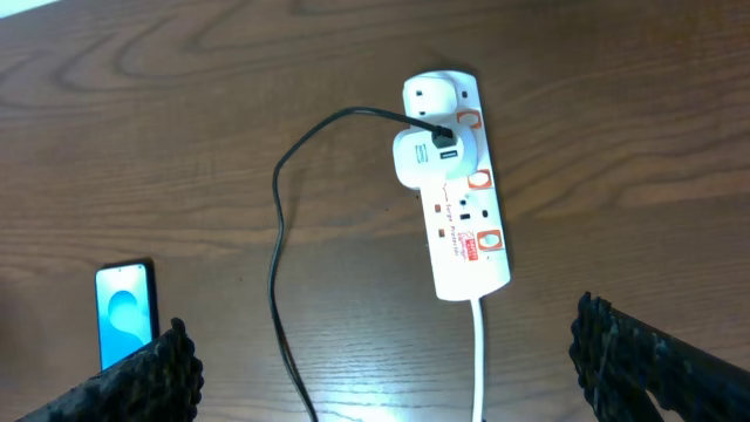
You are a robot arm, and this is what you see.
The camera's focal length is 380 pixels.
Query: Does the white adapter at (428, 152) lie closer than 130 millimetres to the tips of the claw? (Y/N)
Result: N
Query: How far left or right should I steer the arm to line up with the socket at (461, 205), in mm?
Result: 77 millimetres to the right
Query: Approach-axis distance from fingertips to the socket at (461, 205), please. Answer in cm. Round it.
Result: 23 centimetres
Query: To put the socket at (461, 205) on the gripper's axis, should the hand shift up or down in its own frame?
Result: down
